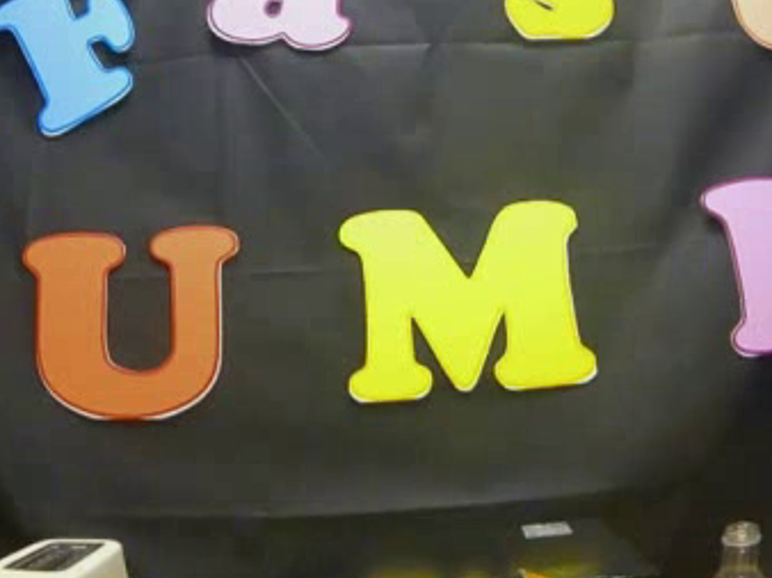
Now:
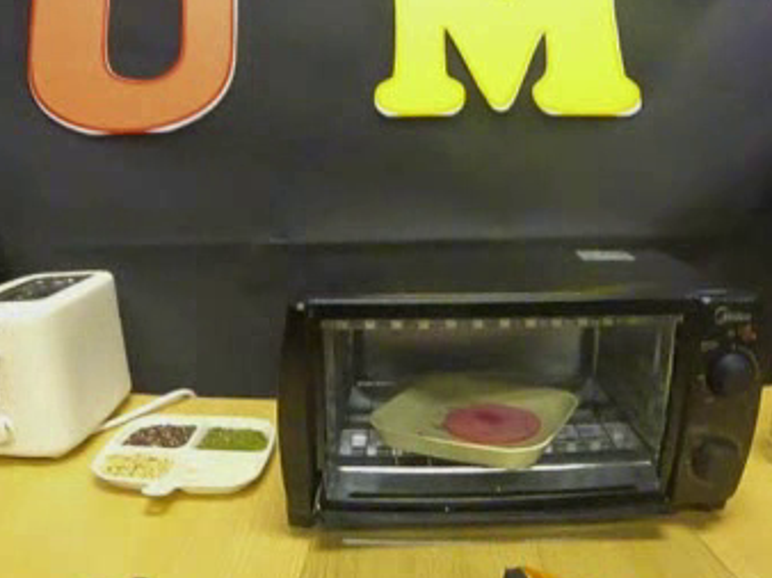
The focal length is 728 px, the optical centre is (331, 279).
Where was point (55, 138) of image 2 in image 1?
[64, 420]
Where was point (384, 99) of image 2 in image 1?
[358, 387]
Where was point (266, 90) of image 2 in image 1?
[249, 381]
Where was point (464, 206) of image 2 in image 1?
[434, 479]
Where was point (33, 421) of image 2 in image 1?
out of view
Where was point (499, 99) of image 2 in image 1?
[463, 380]
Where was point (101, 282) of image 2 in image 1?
[112, 551]
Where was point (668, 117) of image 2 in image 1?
[623, 376]
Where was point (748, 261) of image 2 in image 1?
[696, 501]
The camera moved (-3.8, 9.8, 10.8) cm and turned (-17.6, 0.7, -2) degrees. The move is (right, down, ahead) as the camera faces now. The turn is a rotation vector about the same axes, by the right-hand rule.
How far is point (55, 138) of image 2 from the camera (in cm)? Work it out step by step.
Same point in image 1: (64, 420)
Lens distortion: too large to triangulate
Depth by eye ≈ 82.2 cm
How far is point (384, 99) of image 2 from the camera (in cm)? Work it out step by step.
Same point in image 1: (358, 387)
Lens distortion: too large to triangulate
Depth by eye ≈ 82.8 cm
